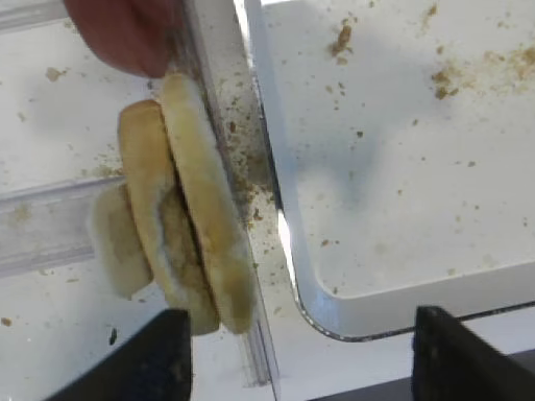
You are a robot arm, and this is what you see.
[request] Project the fingertip-to-tray seen at 452,151 vector onto the approach axis: how long is it?
[A] 23.2 cm [B] 13.3 cm [C] 7.6 cm
[reply] B
[request] How big is the sideways gap from the hand to the tray seen at 452,151, and which way?
[A] 7.2 cm left [B] 7.2 cm right
[reply] B
